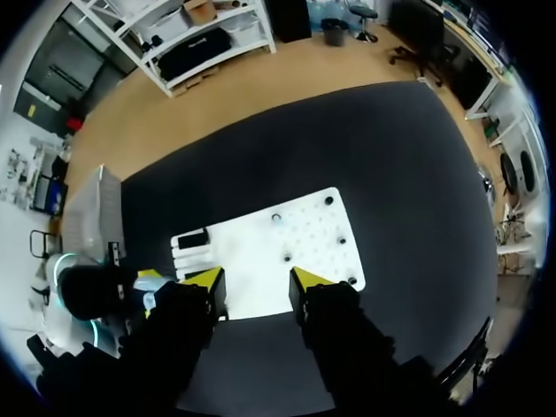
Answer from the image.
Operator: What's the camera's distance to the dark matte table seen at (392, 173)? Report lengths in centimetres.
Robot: 26.3 cm
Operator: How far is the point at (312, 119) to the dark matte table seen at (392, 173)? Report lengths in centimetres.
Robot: 16.8 cm
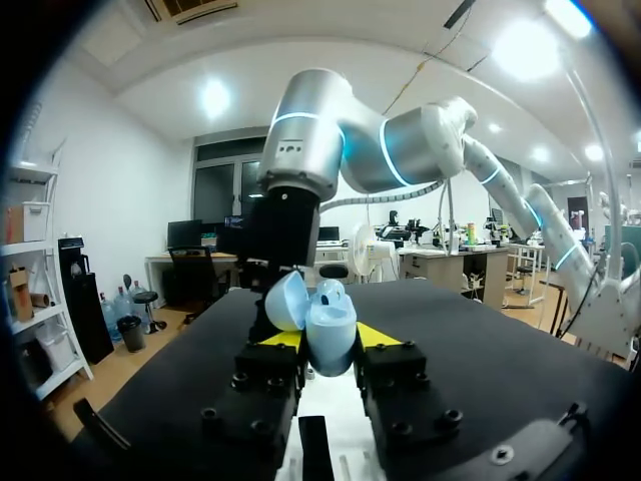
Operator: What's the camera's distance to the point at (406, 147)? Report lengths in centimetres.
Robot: 21.8 cm
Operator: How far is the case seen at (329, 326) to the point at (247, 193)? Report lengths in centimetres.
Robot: 301.7 cm
